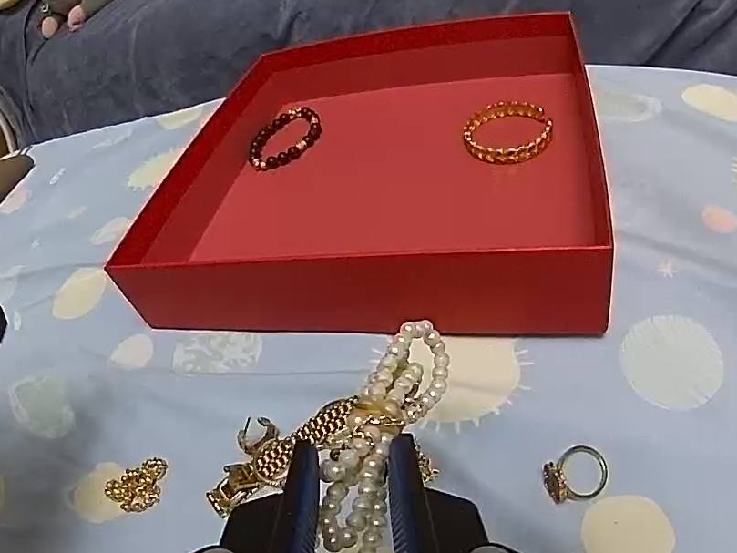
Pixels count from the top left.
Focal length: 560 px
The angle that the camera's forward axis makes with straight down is 46 degrees.
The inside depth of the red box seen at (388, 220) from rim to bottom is 48 mm.
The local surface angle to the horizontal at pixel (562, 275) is 90 degrees.
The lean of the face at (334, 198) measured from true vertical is 89 degrees.
